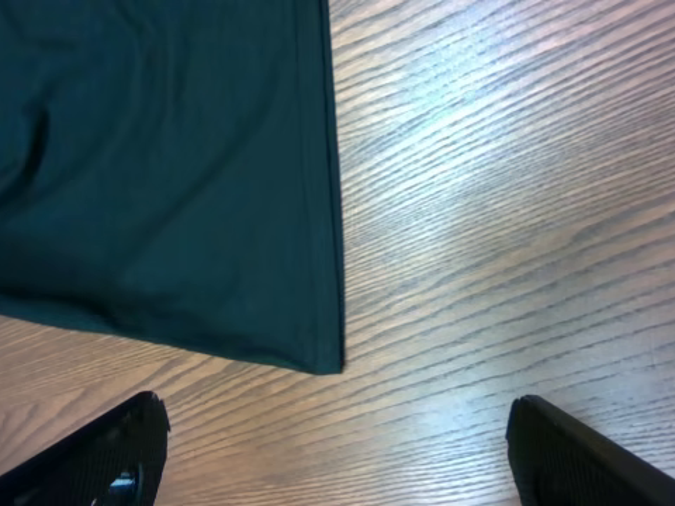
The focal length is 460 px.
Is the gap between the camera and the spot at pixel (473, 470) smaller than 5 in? No
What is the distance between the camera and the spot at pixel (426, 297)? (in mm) 284 mm
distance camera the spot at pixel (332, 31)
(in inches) 10.6 in
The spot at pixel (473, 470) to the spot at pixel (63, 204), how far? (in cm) 35.8 cm
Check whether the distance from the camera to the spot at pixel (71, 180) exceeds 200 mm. Yes
